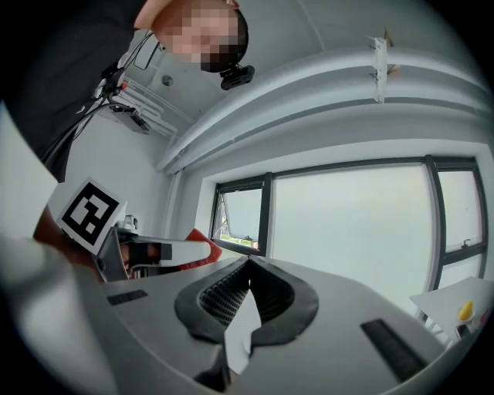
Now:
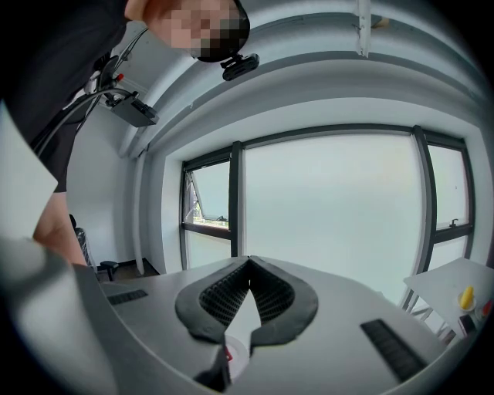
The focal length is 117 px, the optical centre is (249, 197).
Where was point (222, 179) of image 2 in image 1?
[254, 204]
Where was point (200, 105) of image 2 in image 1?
[239, 139]
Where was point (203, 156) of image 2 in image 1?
[236, 181]
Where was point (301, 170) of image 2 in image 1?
[324, 200]
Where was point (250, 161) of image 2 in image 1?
[280, 189]
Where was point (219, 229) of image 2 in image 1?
[248, 248]
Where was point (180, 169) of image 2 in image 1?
[214, 190]
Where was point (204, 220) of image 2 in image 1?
[231, 238]
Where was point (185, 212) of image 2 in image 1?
[215, 229]
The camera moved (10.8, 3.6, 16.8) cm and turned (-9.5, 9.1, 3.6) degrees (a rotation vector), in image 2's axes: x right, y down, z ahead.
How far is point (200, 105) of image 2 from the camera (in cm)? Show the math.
Same point in image 1: (239, 139)
Lens distortion: too large to triangulate
Depth by eye ≈ 78.6 cm
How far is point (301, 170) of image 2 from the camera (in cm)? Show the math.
Same point in image 1: (324, 200)
Lens distortion: too large to triangulate
Depth by eye ≈ 85.8 cm
